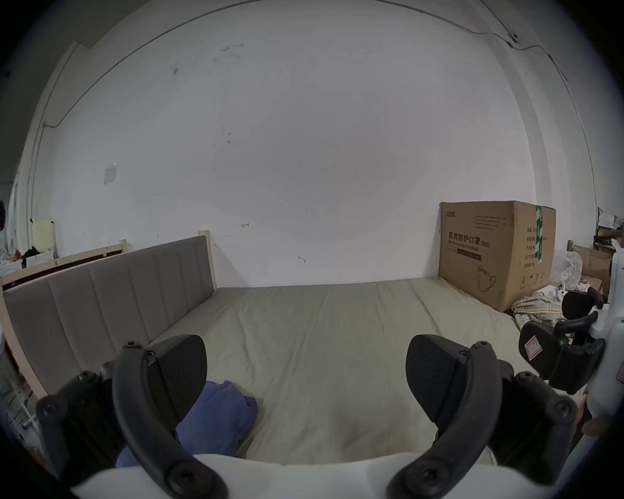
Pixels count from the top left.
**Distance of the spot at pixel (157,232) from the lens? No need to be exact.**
Roughly 114 centimeters.

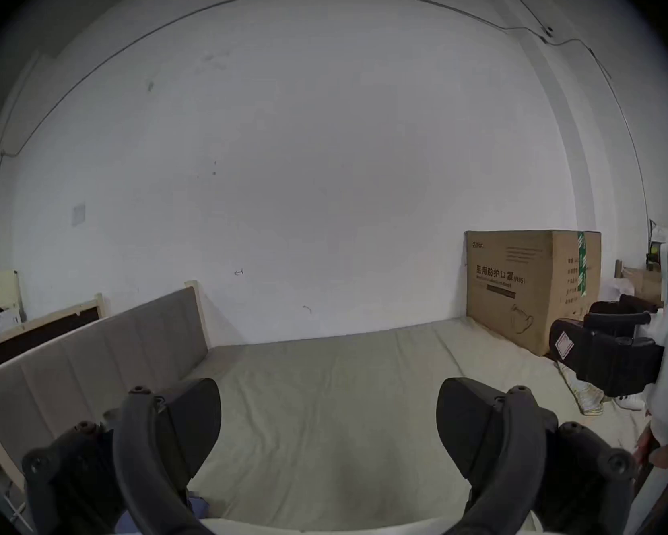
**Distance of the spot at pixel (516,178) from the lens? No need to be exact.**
Roughly 112 centimeters.

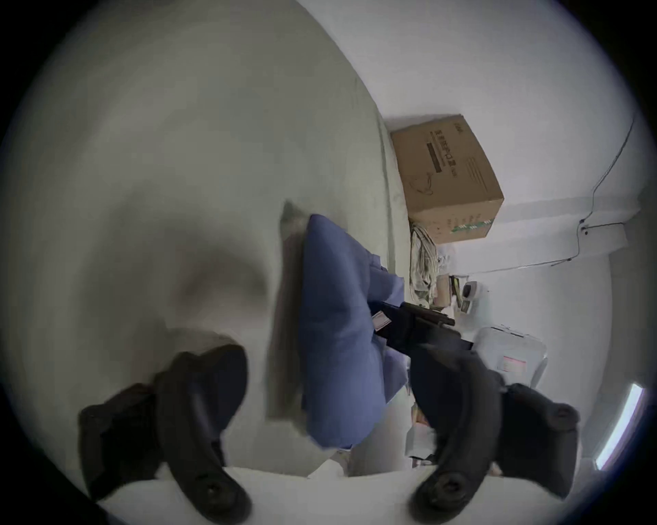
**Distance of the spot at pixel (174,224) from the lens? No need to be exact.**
Roughly 7 centimeters.

